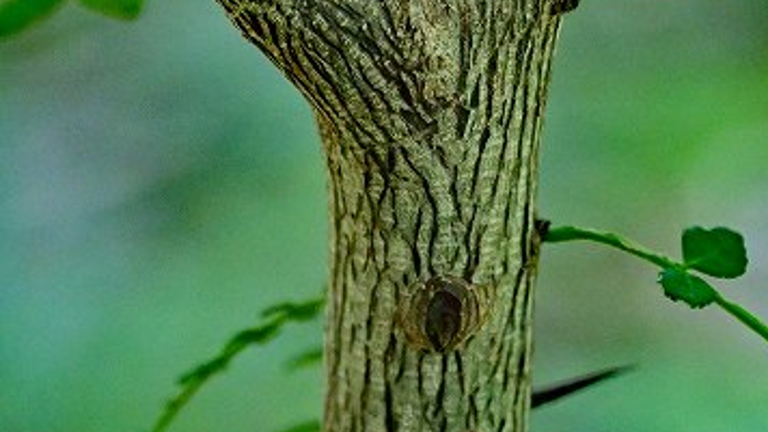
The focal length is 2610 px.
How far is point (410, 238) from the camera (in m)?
0.358
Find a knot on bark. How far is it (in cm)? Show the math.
Position in the image: (443, 314)
Opposite edges: (406, 333), (484, 292)
Span in the image = √((484 - 406)² + (333 - 292)²) = 88 px
Real span ≈ 1.2 cm
Depth = focal length · real span / span in the image = 2610 · 1.2 / 88 = 35.6 cm
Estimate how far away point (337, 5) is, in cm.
34.0
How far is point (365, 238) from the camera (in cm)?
36.1
